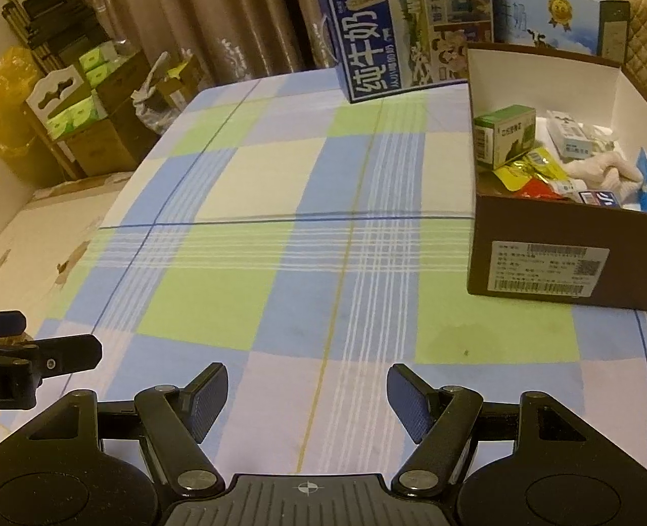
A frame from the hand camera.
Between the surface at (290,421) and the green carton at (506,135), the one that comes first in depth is the surface at (290,421).
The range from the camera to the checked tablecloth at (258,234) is 44.5 centimetres.
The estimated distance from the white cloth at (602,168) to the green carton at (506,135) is 12.1 centimetres.
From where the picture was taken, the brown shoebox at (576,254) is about 25.1 centimetres away.
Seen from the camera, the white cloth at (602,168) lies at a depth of 33.2 centimetres.
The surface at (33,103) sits 108.7 centimetres from the camera.
